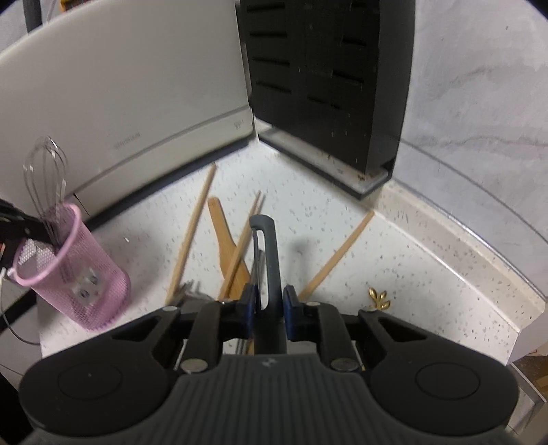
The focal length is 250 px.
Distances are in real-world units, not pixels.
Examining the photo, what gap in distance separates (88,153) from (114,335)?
276mm

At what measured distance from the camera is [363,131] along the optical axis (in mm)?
177

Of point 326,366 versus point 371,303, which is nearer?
point 326,366

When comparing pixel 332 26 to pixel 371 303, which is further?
pixel 371 303

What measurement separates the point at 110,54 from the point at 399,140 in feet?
1.03

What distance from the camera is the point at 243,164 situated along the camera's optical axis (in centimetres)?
35.3

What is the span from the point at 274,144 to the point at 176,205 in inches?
5.59

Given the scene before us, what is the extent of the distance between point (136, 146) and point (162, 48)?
0.13m

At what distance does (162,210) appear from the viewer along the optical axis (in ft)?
1.00

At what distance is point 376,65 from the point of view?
133 mm

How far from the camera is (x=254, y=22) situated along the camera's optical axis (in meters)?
0.19

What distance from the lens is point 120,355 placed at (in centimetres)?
5.3

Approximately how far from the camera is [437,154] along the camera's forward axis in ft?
0.59

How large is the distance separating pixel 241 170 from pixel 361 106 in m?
0.21

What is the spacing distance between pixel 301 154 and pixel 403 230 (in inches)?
5.32

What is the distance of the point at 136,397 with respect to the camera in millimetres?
40

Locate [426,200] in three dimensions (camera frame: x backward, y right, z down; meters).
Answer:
(-0.214, 0.150, -0.029)

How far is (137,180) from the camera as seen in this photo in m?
0.31

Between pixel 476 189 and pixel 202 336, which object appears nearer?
pixel 202 336

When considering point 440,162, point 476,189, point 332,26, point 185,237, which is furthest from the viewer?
point 185,237

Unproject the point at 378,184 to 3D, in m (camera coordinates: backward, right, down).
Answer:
(-0.226, 0.102, -0.044)

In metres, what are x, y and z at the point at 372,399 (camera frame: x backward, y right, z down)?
(-0.042, 0.021, 0.035)

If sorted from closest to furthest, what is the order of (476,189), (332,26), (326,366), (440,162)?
(326,366)
(332,26)
(476,189)
(440,162)
